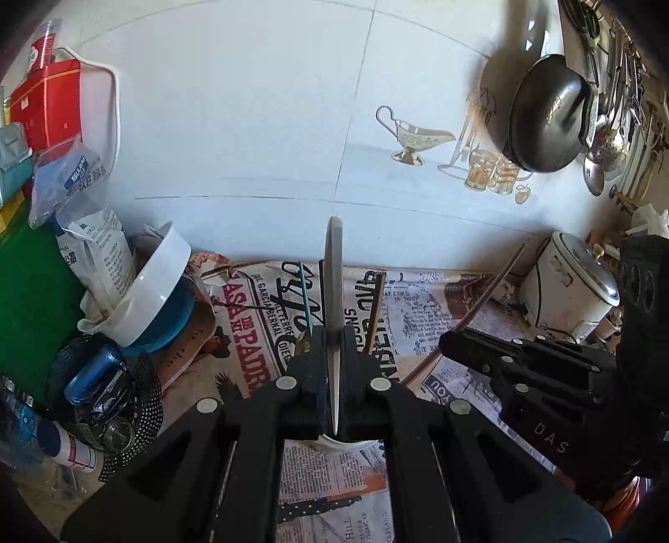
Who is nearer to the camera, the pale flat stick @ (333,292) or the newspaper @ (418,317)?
pale flat stick
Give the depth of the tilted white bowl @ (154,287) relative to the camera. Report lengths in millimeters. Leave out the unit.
233
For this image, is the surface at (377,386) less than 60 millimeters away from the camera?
no
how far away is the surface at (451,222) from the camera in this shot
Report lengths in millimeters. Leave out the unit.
440
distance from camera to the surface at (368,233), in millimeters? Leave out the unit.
435
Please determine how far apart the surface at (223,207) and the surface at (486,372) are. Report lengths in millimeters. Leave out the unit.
383
